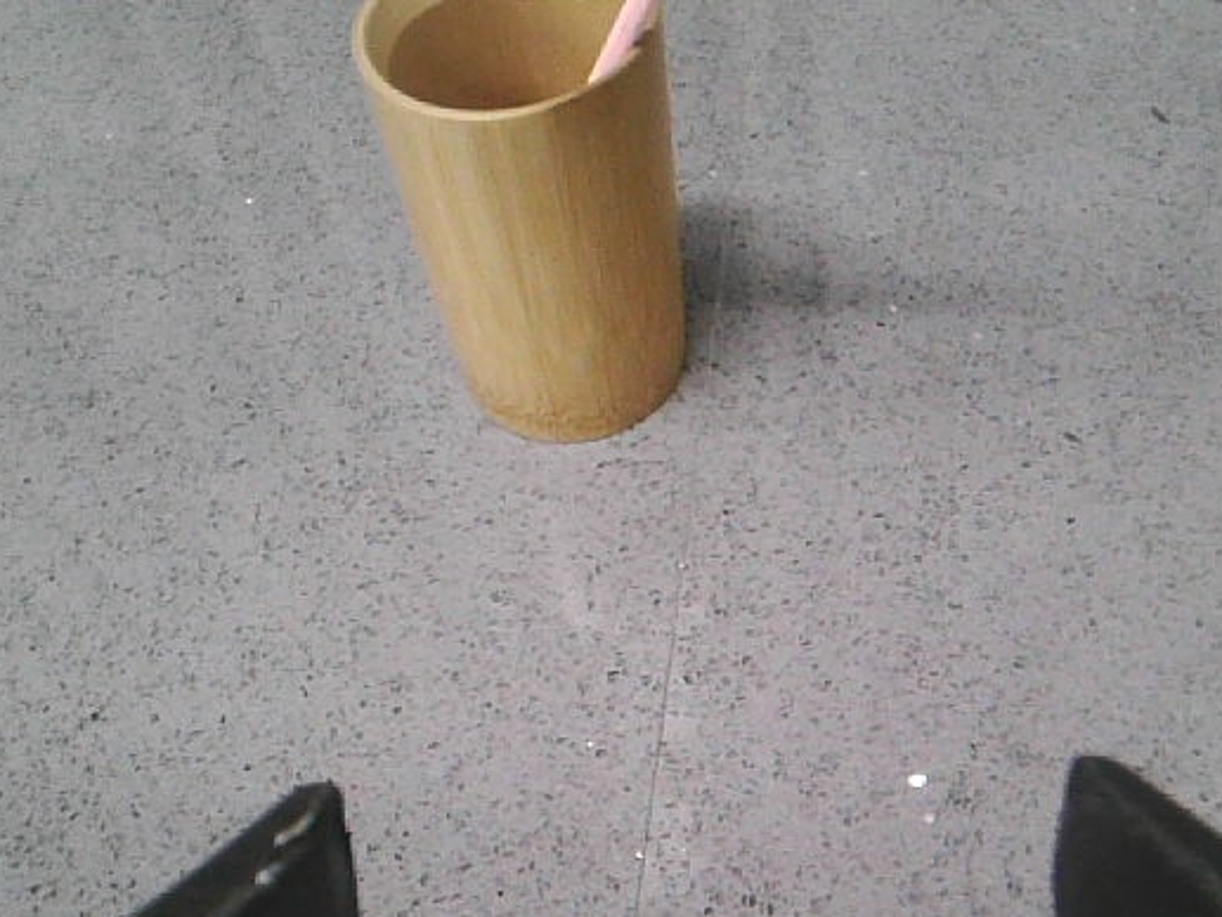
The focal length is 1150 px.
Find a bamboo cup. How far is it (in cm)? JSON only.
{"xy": [540, 190], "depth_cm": 29.6}
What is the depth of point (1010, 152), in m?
0.461
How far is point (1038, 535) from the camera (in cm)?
36.0
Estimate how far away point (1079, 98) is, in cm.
47.7
